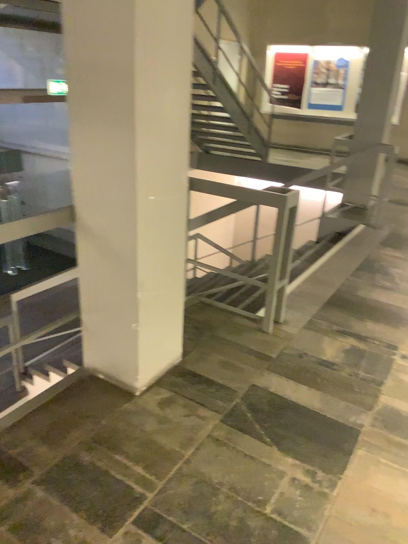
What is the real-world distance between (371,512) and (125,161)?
1656 millimetres

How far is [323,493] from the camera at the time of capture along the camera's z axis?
1.78 metres

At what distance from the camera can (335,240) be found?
472cm

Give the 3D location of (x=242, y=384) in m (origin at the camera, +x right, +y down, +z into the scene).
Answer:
(0.21, 0.62, 2.38)

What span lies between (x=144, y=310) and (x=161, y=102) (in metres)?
0.96

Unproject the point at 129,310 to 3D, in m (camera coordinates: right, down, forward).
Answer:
(-0.34, 0.20, 2.07)

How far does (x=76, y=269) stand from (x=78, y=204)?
13.1 inches

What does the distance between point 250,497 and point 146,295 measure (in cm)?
98

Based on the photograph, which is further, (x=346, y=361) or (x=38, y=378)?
(x=38, y=378)

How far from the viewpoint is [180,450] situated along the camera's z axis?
1937 millimetres

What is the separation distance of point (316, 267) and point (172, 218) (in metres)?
2.10

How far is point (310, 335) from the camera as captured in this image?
2.88 meters

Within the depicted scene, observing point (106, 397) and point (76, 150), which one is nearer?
point (76, 150)

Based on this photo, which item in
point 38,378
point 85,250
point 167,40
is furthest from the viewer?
point 38,378

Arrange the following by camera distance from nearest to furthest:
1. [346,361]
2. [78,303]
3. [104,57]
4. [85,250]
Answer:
[104,57], [85,250], [78,303], [346,361]

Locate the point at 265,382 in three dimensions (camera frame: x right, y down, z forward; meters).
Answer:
(0.33, 0.62, 2.41)

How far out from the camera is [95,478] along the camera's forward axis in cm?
178

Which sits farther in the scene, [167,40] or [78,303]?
[78,303]

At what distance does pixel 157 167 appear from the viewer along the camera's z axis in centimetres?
201

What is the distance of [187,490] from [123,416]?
0.51 m

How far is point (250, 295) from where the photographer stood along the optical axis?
3598mm

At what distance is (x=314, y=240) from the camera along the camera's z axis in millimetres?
4801

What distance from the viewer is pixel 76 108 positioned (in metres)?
1.79
